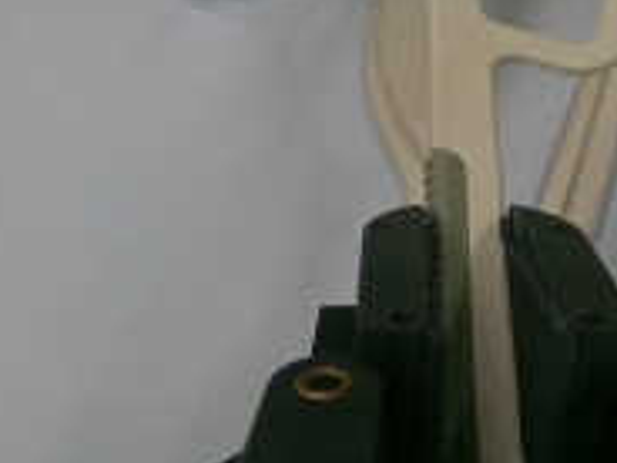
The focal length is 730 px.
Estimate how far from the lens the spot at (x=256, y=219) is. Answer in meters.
~0.191 m.

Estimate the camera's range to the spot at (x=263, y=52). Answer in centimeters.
~21.5 cm.

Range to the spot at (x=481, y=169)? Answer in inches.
~3.9 in.

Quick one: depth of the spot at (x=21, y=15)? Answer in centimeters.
~25.2 cm.

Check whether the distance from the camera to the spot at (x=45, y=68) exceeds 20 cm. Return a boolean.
True

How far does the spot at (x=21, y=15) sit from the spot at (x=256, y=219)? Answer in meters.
~0.123 m.

